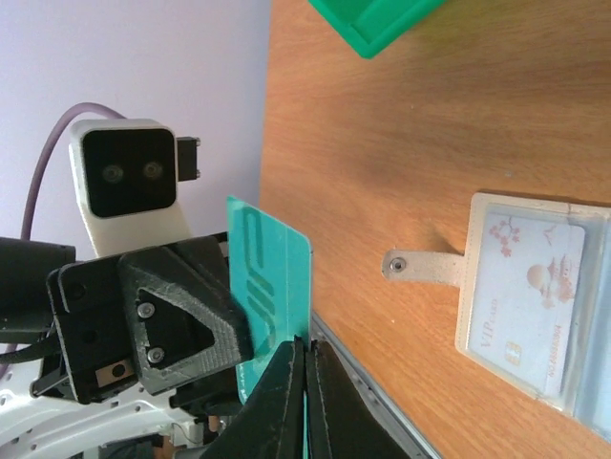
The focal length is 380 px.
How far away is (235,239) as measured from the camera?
0.373ft

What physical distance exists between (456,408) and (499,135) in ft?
0.588

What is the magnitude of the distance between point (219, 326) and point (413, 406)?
0.224 metres

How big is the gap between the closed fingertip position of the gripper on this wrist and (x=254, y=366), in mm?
42

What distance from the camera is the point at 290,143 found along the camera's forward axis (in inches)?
19.71

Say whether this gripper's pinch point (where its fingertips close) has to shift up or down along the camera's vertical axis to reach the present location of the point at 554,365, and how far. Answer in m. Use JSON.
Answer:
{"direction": "down", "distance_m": 0.035}

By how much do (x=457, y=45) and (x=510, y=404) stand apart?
0.222 metres

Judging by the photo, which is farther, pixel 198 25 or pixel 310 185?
pixel 198 25

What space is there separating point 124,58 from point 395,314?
0.539 meters

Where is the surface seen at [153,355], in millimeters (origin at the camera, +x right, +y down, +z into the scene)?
(-67, 57, 166)

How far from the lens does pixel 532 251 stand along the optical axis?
193mm

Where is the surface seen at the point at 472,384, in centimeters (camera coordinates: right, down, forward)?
(10.8, 10.1, 23.9)

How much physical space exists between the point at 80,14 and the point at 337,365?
644 millimetres

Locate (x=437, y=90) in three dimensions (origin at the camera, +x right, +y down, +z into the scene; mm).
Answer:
(93, -94, 257)

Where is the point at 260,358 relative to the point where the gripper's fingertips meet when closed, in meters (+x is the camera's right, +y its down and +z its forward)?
(-0.015, 0.010, 0.030)

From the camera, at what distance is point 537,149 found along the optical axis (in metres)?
0.195

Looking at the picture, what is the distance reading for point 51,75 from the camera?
534 millimetres

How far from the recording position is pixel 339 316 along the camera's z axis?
39.7 centimetres

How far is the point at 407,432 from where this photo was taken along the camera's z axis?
11.78 inches

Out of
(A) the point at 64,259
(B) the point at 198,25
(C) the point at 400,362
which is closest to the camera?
(A) the point at 64,259

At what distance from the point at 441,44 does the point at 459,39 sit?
1.6 centimetres

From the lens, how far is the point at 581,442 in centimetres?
17.9

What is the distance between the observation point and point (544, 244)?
0.614 feet

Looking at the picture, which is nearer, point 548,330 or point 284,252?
point 284,252

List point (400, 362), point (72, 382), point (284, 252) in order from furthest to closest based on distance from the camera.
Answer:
point (400, 362) → point (72, 382) → point (284, 252)

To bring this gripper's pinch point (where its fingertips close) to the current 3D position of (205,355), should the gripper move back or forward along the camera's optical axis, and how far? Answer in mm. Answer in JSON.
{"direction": "forward", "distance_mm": 46}

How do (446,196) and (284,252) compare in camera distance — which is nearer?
(284,252)
